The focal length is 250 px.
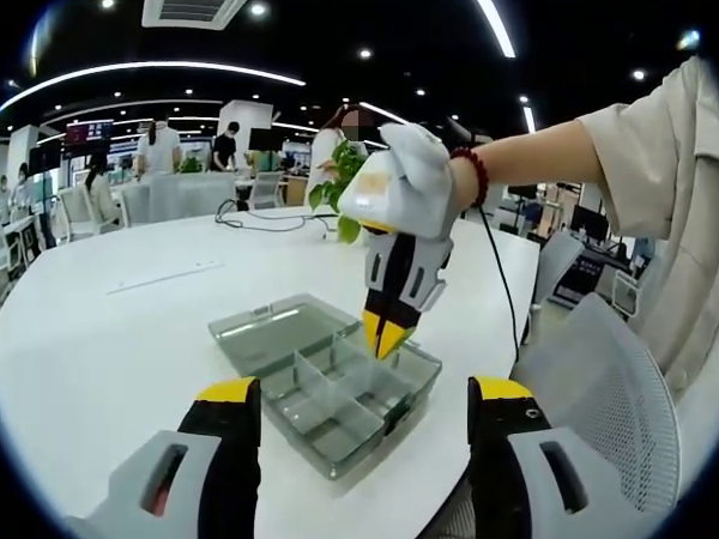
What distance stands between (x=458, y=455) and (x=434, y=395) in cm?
8.4

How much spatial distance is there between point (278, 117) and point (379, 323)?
6.317 metres

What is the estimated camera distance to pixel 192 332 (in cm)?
29.0

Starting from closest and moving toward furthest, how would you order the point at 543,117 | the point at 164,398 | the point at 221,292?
the point at 164,398 < the point at 221,292 < the point at 543,117

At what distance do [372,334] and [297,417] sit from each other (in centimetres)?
11.1

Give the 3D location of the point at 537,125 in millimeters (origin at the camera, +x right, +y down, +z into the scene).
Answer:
(3540, -2887, 3491)

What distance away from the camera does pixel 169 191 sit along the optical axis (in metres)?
0.848

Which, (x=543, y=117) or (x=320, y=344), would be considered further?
(x=543, y=117)

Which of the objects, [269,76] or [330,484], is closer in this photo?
[330,484]

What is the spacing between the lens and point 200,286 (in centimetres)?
40.7

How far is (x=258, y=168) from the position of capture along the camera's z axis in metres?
3.437

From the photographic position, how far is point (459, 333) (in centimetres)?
37.9

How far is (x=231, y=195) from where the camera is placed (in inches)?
43.20

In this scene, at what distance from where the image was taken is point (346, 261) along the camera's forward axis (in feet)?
2.048

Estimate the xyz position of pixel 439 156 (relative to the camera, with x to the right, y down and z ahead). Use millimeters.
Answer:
(46, -66, 131)

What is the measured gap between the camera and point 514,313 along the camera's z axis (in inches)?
18.02

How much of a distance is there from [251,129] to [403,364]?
13.227 feet

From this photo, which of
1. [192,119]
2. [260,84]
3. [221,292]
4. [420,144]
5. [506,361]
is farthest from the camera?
[192,119]

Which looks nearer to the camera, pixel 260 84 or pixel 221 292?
pixel 221 292

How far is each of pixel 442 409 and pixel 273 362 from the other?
0.611 ft

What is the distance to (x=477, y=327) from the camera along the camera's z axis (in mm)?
400

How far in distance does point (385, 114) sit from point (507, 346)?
571.7cm

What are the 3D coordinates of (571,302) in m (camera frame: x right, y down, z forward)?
(2.550, 0.399, 2.243)
